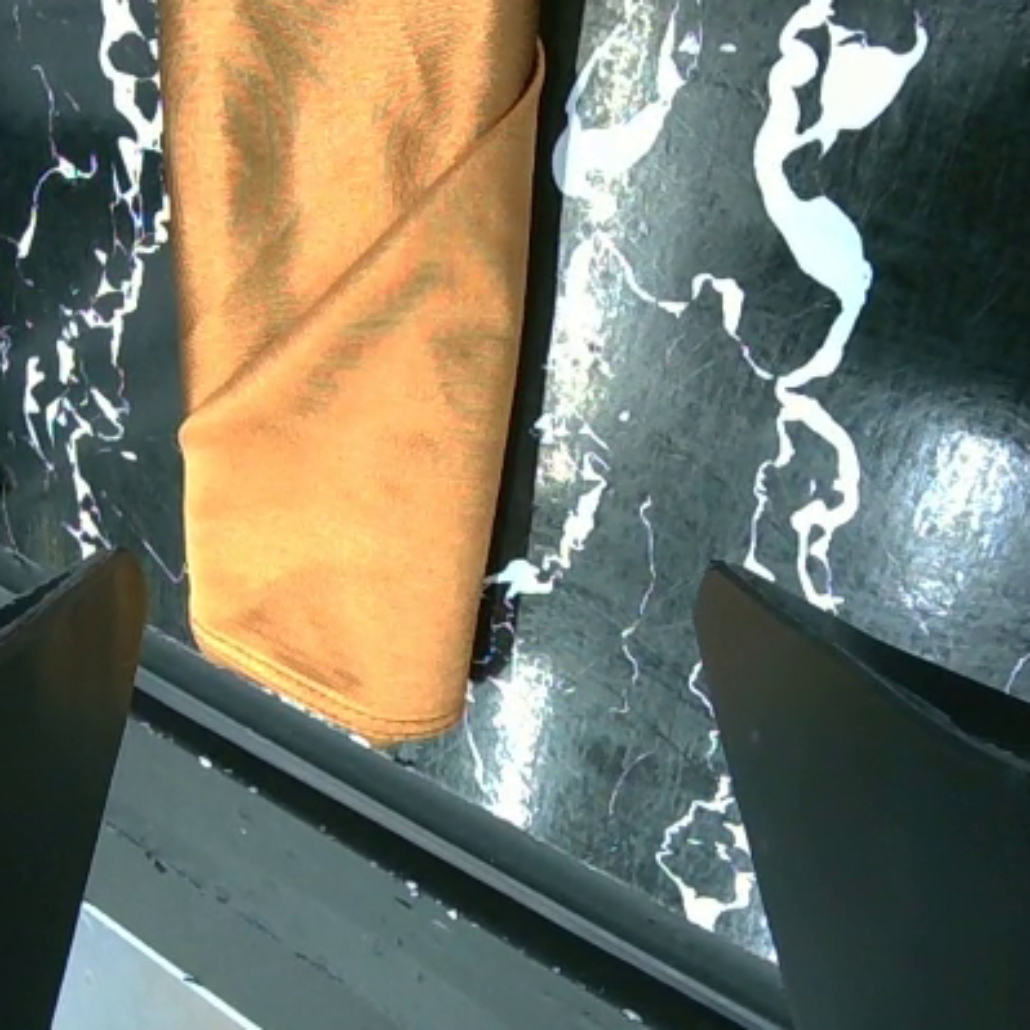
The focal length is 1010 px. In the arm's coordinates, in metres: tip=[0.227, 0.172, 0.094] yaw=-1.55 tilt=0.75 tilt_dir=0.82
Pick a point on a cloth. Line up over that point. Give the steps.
Cloth: pixel (349, 63)
Going straight down, the gripper lands at: (630, 419)
Error right in the image: about -0.055 m
Error up in the image: about 0.071 m
Image right, in the arm's axes = (cos(yaw), sin(yaw)) = (cos(-1.55), sin(-1.55)) = (0.021, -1.000)
Image up, in the arm's axes = (-sin(yaw), cos(yaw)) = (1.000, 0.021)
Move = error right * image right + error up * image up = -0.055 * (0.021, -1.000) + 0.071 * (1.000, 0.021) = (0.070, 0.056) m
New position = tip + move = (0.227, 0.172) + (0.070, 0.056) = (0.297, 0.228) m
Distance to move = sqrt(0.070^2 + 0.056^2) = 0.090 m
Lined up already (within 0.02 m)? 0.090 >= 0.02, so no
